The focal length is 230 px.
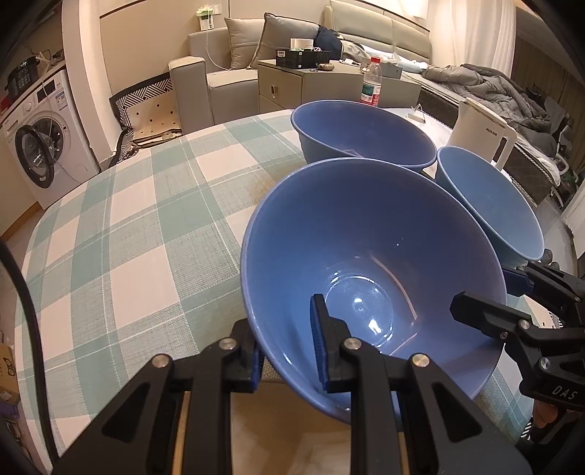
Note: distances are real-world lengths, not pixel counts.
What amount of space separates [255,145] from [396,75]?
2.905ft

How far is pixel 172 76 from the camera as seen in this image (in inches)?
30.42

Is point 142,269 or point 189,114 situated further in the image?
point 189,114

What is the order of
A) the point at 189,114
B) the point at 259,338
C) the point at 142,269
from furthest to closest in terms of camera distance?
the point at 189,114 > the point at 142,269 > the point at 259,338

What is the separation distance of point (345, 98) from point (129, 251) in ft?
2.757

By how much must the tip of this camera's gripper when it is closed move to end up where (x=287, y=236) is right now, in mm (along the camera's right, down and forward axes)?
(-2, -38, 5)

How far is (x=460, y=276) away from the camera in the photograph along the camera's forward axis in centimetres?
13.0

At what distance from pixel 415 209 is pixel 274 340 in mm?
143

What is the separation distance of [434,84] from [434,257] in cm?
195.5

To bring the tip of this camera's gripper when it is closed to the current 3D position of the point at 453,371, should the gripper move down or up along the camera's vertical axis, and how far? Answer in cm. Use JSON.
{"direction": "down", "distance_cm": 4.0}

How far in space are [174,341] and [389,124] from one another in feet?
1.147

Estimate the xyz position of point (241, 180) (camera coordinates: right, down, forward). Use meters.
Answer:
(-0.063, -0.080, 0.276)

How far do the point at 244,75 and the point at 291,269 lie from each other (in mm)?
1404

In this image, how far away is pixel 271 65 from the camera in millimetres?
714

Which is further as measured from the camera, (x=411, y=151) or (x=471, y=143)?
(x=471, y=143)

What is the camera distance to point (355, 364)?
6.8cm

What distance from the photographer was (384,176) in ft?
0.502

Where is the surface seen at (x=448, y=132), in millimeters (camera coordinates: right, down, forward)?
(687, -479, 710)

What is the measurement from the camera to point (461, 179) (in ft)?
0.681

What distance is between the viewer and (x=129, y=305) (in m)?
0.168

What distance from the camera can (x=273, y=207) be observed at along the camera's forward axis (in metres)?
0.124

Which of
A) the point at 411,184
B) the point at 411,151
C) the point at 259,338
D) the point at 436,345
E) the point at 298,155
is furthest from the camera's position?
the point at 298,155

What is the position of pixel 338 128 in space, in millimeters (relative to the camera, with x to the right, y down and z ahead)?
(65, -155, 270)

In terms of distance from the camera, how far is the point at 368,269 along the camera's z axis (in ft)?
0.570

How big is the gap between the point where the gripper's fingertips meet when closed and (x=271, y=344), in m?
0.055

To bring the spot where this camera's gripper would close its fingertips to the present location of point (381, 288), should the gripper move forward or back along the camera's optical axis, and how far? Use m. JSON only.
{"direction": "forward", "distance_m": 0.037}

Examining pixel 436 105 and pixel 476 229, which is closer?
pixel 476 229
